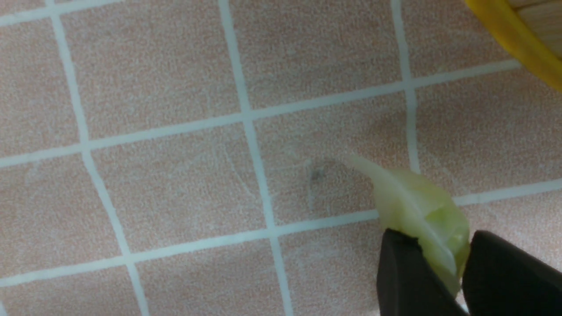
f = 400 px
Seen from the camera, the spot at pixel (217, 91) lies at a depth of 12 centimeters.
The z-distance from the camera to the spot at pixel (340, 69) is 12 centimeters.
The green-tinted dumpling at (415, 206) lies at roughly 11 centimeters from the camera.
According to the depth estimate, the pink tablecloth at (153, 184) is 13 centimeters from the camera.
